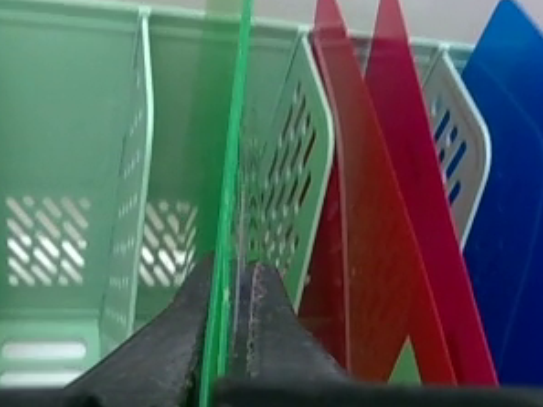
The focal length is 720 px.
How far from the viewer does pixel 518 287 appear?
36.8cm

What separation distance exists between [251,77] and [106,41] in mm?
77

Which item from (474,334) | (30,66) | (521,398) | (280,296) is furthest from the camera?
(30,66)

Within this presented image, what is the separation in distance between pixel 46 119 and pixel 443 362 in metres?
0.253

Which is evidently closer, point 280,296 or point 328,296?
point 280,296

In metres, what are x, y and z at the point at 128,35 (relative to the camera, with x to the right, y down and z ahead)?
(-0.069, -0.082, 0.348)

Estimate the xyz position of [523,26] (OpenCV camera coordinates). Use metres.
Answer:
(0.119, -0.084, 0.337)

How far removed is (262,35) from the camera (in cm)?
36.4

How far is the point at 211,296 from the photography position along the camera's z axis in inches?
4.71

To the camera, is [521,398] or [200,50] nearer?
[521,398]

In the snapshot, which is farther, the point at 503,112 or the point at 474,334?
the point at 503,112

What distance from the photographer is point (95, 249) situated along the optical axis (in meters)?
0.465

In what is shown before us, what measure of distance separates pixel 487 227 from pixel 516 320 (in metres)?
0.051

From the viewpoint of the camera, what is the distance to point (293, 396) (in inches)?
1.35

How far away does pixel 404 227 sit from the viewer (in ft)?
0.807

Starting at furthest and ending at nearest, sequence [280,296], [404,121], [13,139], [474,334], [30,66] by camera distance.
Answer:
[13,139] → [30,66] → [404,121] → [474,334] → [280,296]

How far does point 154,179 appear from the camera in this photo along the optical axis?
427 mm

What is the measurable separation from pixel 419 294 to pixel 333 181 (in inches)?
4.00

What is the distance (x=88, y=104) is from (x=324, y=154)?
0.133 metres

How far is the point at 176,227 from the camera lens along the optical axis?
464mm

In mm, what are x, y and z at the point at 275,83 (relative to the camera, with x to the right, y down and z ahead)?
(2, -64, 381)

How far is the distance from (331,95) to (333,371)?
0.829 ft

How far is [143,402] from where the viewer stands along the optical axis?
0.250 ft
